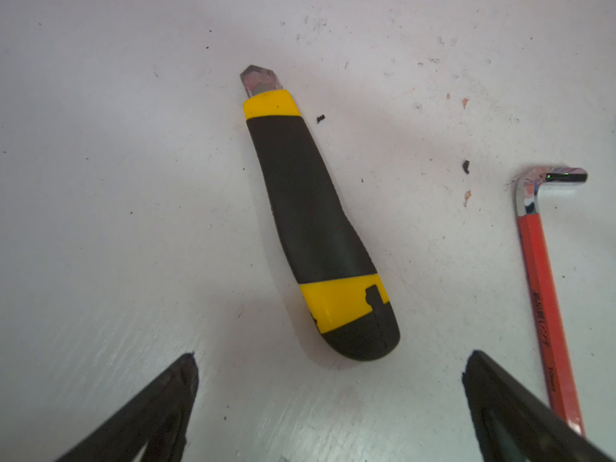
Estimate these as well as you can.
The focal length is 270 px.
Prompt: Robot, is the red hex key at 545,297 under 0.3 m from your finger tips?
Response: yep

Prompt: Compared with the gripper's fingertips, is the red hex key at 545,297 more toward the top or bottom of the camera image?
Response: top

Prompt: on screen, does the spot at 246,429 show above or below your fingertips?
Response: below

